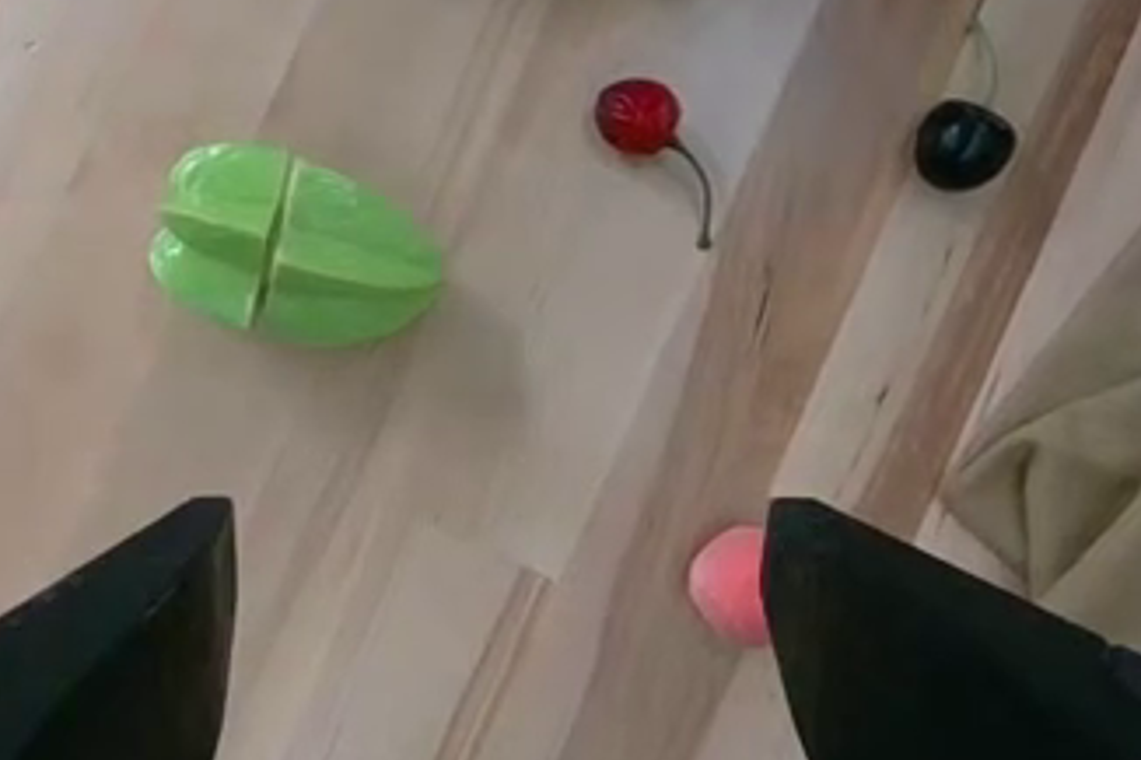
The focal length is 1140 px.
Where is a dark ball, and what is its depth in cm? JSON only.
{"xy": [960, 152], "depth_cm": 31.1}
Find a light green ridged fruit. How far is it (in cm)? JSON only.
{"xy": [292, 257], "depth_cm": 29.0}
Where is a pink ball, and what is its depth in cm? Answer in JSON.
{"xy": [729, 562], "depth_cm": 30.8}
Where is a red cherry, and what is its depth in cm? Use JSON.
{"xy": [635, 110], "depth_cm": 31.6}
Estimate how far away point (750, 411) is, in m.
0.327
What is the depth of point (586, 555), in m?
0.325
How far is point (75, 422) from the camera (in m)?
0.329
